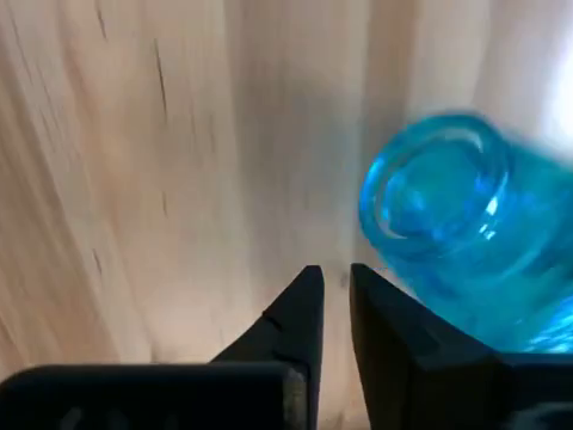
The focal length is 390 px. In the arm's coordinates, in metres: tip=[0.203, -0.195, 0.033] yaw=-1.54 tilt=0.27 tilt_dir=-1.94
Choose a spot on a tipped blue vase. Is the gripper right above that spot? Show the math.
Tipped blue vase: pixel (472, 240)
Going straight down, the gripper lands at: (299, 213)
Gap right in the image ≈ 0.072 m
Gap up in the image ≈ -0.016 m
Image right, in the arm's axes = (cos(yaw), sin(yaw)) = (cos(-1.54), sin(-1.54)) = (0.031, -1.000)
Image up, in the arm's axes = (-sin(yaw), cos(yaw)) = (1.000, 0.031)
Move = gap right * image right + gap up * image up = 0.072 * (0.031, -1.000) + (-0.016) * (1.000, 0.031) = (-0.014, -0.072) m
Target = tip + move = (0.203, -0.195) + (-0.014, -0.072) = (0.189, -0.267) m
Distance to move = sqrt((-0.014)^2 + (-0.072)^2) = 0.073 m
Lined up (within 0.02 m)? 0.073 >= 0.02, so no
